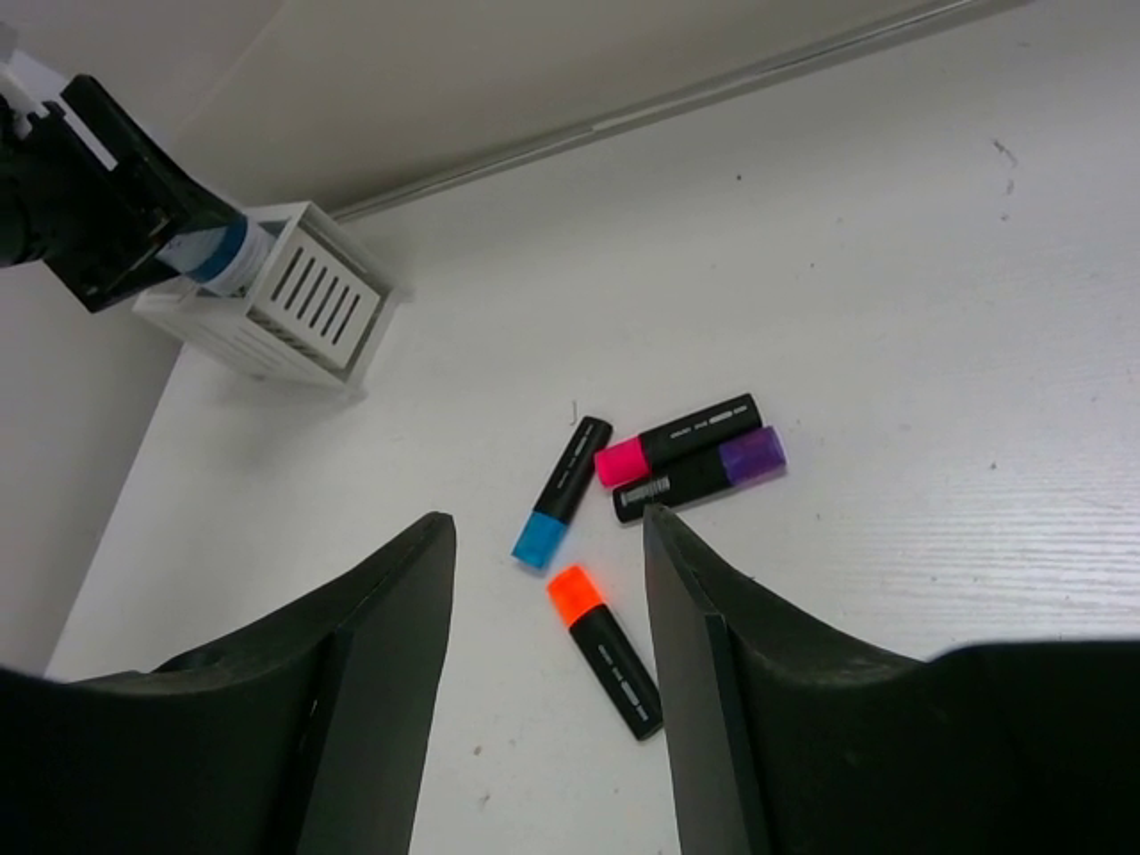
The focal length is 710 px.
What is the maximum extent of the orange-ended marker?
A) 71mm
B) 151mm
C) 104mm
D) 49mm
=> C
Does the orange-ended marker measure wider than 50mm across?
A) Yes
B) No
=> B
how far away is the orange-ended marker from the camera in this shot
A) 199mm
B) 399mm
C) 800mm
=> B
